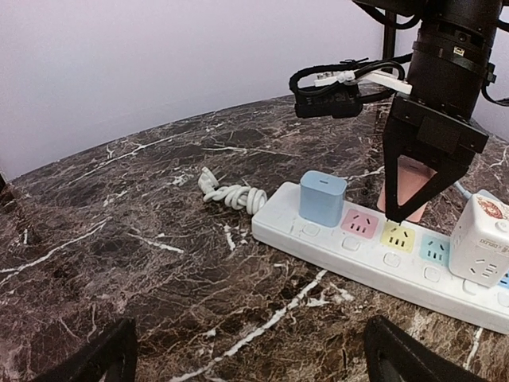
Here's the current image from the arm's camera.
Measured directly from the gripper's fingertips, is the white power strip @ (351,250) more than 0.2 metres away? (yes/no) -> no
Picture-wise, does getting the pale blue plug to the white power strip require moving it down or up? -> down
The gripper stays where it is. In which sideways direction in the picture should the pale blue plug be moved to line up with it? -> left
